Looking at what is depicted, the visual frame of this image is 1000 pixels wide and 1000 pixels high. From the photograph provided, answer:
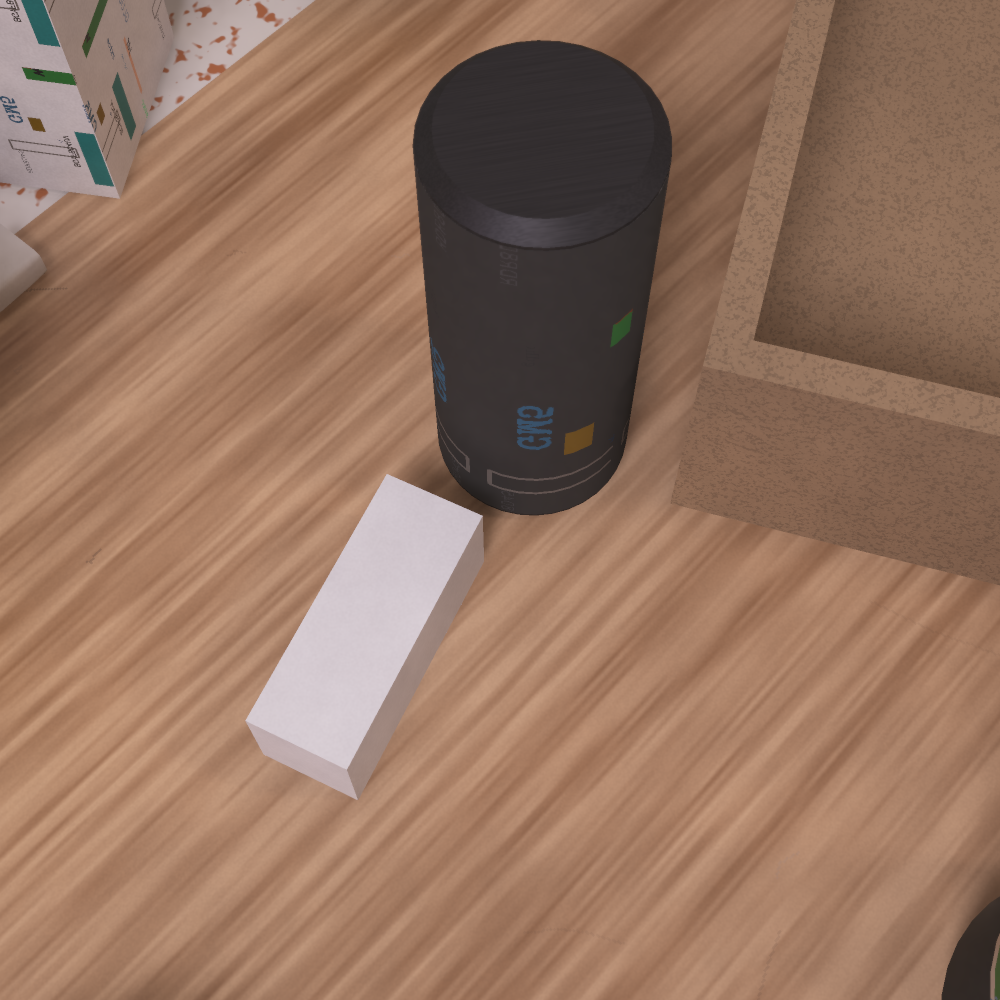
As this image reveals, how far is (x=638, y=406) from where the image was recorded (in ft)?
1.392

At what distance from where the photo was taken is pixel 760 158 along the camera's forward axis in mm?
369

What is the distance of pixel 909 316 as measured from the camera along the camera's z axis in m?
0.433

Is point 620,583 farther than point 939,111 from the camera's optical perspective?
No

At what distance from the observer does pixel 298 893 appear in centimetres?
36.6

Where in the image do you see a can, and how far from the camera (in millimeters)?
(538, 265), 297 millimeters

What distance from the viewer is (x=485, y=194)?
0.292 meters

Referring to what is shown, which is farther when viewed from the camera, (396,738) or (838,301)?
(838,301)

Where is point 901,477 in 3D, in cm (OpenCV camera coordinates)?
(9.9, -0.6, 36.4)

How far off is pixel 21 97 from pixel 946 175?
0.902 ft

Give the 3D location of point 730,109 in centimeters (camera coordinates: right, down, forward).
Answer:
(7.3, -12.4, 47.0)

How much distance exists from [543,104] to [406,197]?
6.27 inches

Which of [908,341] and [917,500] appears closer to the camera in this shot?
[917,500]

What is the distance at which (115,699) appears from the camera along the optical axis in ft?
1.271

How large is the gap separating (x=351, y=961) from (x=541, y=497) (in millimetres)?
127

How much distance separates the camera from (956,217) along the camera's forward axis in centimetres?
44.8

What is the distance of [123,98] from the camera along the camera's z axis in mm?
445

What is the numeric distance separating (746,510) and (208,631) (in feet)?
0.487
